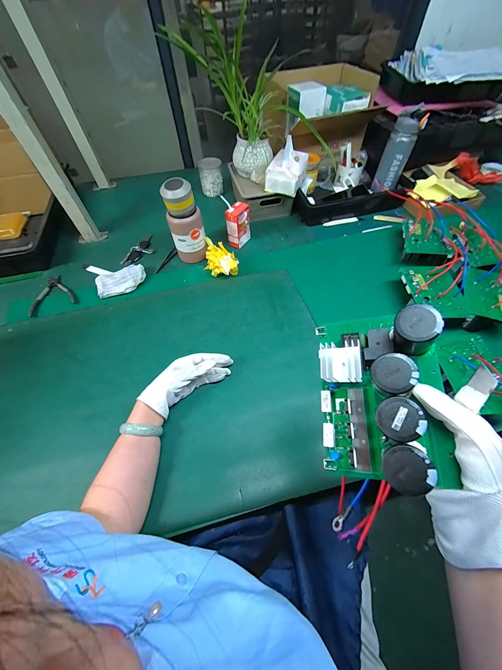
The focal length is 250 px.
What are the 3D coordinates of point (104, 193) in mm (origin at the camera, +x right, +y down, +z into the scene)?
(-549, -529, 942)

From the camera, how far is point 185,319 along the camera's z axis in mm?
617

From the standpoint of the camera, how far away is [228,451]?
0.448 m

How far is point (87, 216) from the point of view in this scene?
2.465 feet

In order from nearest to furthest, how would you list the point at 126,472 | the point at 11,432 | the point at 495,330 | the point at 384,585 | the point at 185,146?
the point at 126,472
the point at 11,432
the point at 495,330
the point at 384,585
the point at 185,146

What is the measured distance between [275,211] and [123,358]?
645 mm

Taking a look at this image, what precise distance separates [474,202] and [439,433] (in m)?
0.939

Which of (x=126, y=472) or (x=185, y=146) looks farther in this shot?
(x=185, y=146)

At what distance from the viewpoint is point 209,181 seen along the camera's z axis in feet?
2.912

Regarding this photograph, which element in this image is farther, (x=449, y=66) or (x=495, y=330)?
(x=449, y=66)

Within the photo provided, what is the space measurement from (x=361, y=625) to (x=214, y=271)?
74.9 centimetres

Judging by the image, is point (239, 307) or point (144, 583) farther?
point (239, 307)

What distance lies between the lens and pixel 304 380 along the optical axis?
514mm

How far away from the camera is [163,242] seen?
0.787 metres

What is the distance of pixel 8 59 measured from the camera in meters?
1.083

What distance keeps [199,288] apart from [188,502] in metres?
0.479

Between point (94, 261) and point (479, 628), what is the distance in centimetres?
94.3

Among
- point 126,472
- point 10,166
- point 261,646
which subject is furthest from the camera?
point 10,166

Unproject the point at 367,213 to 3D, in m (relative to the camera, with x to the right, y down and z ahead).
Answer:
(0.394, -0.411, 0.849)

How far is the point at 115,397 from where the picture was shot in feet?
1.663

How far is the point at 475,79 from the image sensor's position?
0.763m

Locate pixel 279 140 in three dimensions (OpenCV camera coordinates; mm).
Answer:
(97, -653, 846)

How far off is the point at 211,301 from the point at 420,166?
0.903 meters
